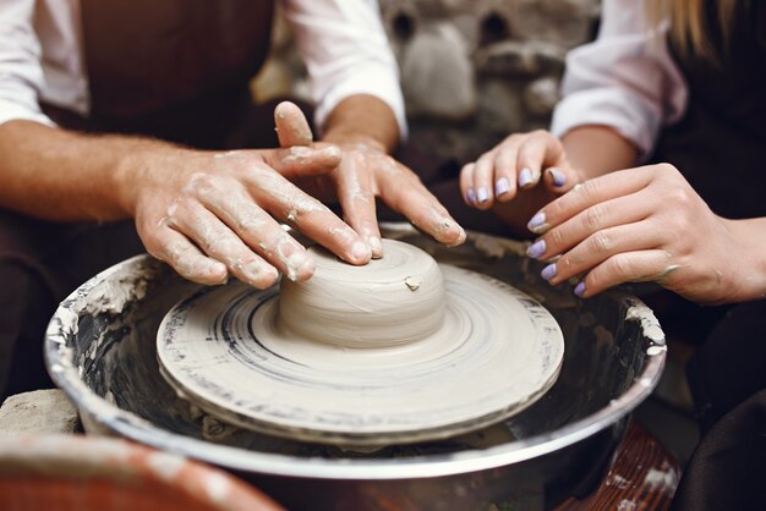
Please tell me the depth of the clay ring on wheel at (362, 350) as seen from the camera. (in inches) 32.2 in
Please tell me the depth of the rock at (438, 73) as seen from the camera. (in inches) 76.2 in
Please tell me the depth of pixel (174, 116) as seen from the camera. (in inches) 50.5 in
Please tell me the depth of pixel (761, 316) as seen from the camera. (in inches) 36.3 in
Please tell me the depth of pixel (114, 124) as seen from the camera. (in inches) 49.0 in
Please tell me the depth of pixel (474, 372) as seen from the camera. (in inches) 31.8 in
